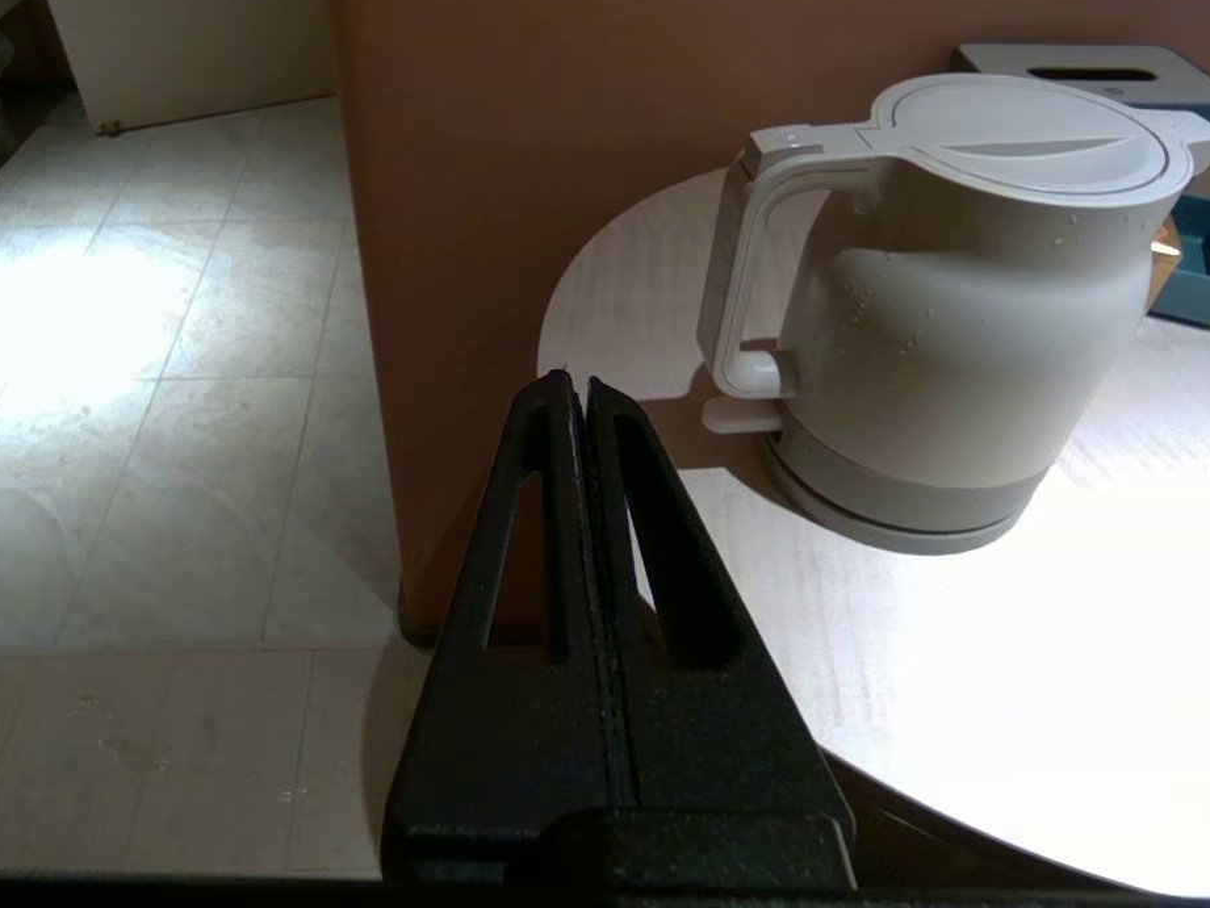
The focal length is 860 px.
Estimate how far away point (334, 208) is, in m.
2.075
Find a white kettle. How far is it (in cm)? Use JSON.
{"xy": [1008, 180], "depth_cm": 31.6}
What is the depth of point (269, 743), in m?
1.128
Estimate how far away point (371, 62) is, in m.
0.677
